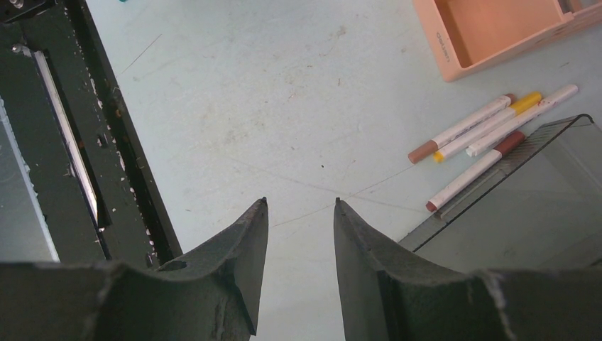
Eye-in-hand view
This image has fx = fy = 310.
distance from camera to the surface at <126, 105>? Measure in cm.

37

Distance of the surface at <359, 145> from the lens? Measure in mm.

338

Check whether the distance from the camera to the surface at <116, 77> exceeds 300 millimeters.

Yes.

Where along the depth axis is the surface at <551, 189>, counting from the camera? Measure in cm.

32

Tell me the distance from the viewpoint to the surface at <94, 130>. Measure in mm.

367

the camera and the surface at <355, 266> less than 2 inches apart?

No.

